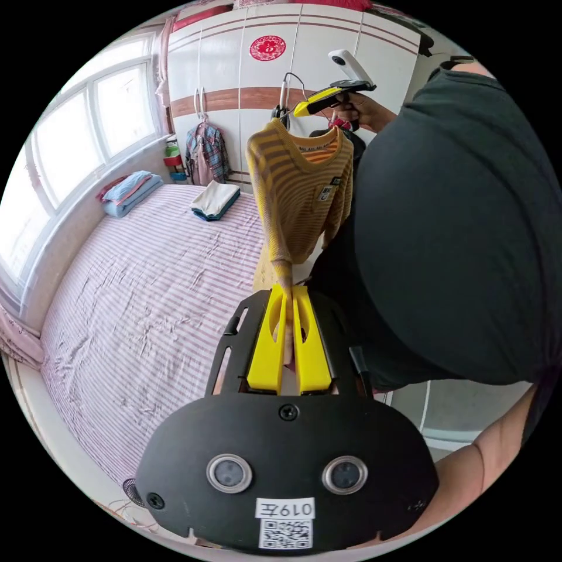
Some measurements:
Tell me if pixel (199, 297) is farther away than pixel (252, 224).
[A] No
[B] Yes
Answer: [A] No
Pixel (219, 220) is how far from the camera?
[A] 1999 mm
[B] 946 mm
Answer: [B] 946 mm
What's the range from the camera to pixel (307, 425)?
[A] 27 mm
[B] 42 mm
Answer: [B] 42 mm
